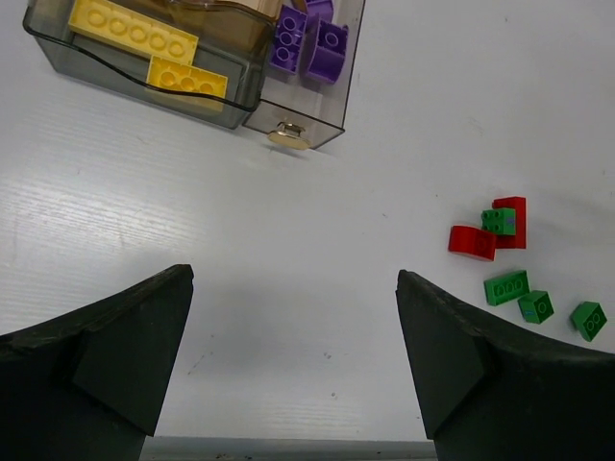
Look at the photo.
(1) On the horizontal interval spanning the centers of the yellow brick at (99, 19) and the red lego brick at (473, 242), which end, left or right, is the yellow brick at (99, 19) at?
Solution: Left.
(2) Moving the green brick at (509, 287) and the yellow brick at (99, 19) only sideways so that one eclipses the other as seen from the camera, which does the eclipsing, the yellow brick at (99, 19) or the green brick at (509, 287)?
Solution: The yellow brick.
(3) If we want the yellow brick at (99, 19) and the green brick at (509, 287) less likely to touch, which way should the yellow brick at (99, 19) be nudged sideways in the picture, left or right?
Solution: Left.
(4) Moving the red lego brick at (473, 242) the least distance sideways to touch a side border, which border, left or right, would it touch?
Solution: Right.
